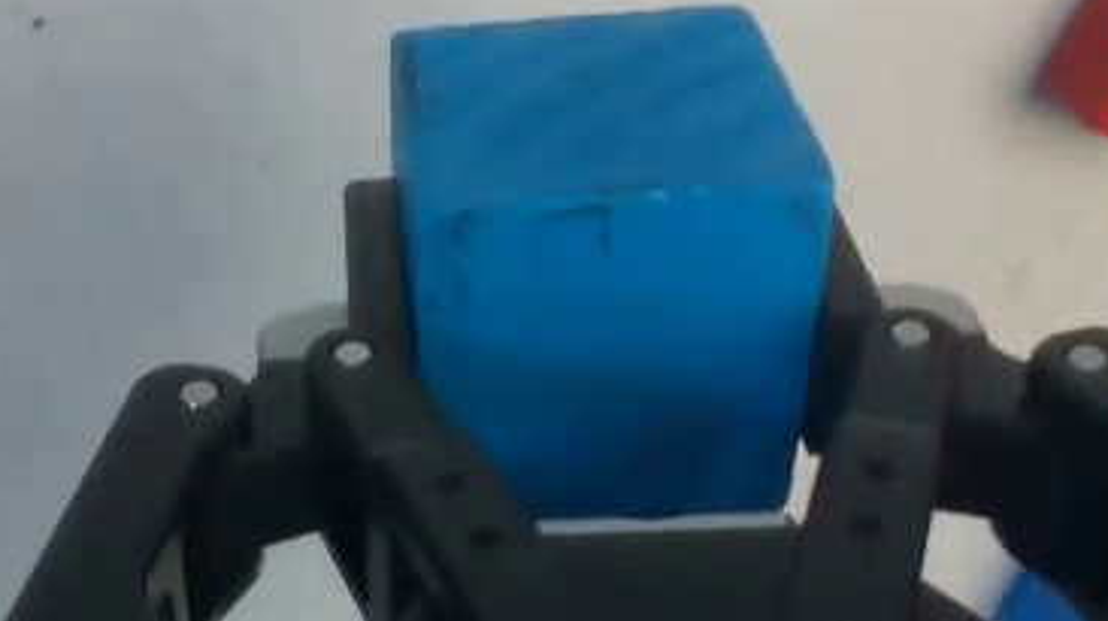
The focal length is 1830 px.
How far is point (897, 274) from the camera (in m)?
0.438
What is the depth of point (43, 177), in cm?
42.3
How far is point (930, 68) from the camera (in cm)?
40.9
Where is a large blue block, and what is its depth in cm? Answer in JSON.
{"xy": [682, 292], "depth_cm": 18.7}
